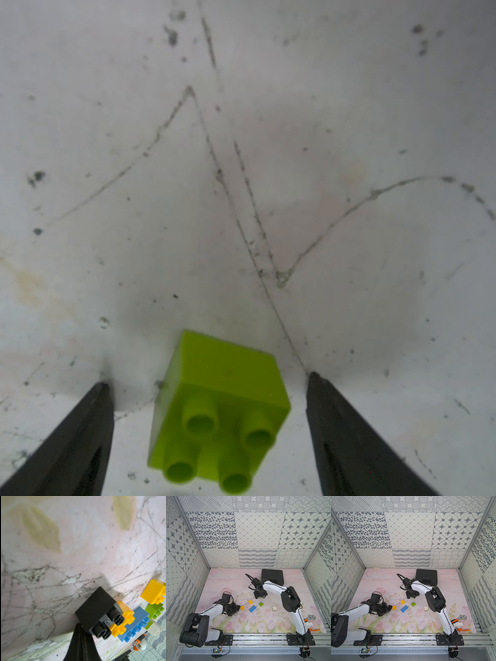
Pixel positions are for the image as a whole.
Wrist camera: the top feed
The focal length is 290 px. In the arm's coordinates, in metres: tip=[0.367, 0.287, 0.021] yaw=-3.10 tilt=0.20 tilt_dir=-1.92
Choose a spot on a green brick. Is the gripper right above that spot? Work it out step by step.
Green brick: pixel (218, 409)
Spot straight below the gripper: (209, 401)
Gap right in the picture: about 0.000 m
Gap up in the picture: about 0.012 m, ignoring height (the point only appears below the landing spot because of the viewpoint)
Picture right, in the arm's axes = (cos(yaw), sin(yaw)) = (cos(-3.10), sin(-3.10)) = (-0.999, -0.042)
Picture up, in the arm's axes = (-sin(yaw), cos(yaw)) = (0.042, -0.999)
Move = gap right * picture right + gap up * picture up = 0.000 * (-0.999, -0.042) + 0.012 * (0.042, -0.999) = (0.001, -0.012) m
New position = tip + move = (0.367, 0.287) + (0.001, -0.012) = (0.368, 0.275) m
Length of the move = sqrt(0.001^2 + (-0.012)^2) = 0.012 m
Lined up (within 0.02 m)? 0.012 < 0.02, so yes
